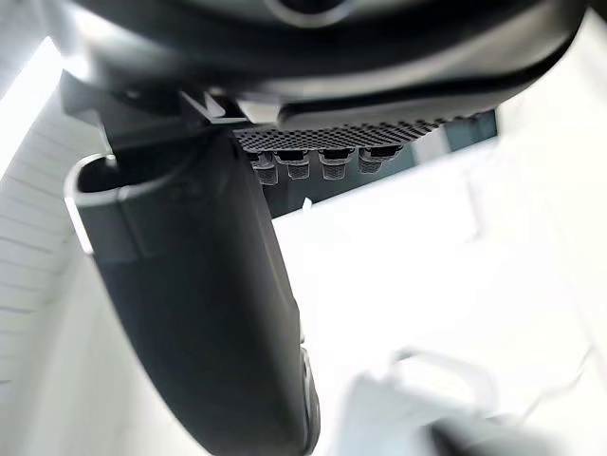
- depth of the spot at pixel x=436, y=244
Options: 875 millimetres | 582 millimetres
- 875 millimetres
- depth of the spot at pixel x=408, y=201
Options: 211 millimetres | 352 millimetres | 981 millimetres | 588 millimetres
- 981 millimetres
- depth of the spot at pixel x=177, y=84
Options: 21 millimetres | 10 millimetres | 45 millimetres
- 45 millimetres
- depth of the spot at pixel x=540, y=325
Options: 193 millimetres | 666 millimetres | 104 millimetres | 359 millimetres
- 666 millimetres
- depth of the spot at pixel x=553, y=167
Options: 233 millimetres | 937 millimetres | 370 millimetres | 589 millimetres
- 589 millimetres
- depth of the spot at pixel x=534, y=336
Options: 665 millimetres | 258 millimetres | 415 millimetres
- 665 millimetres
